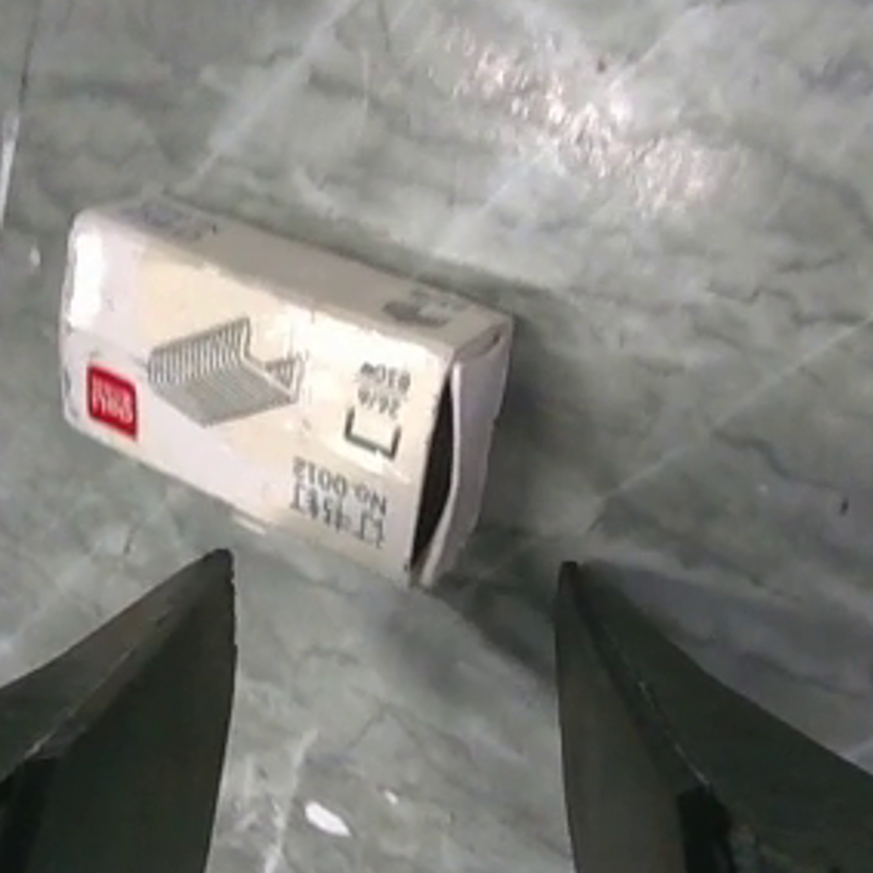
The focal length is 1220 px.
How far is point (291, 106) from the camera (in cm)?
14.6
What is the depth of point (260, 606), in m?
0.181
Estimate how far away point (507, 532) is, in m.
0.153
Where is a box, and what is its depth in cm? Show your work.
Location: (313, 387)
Edges: (231, 503), (315, 252)
Size in pixels = sqrt((315 - 231)^2 + (503 - 252)^2) = 265 px
Physical size: about 3.2 cm
Distance from the camera = focal length * physical size / size in pixels = 1220 * 3.2 / 265 = 14.7 cm
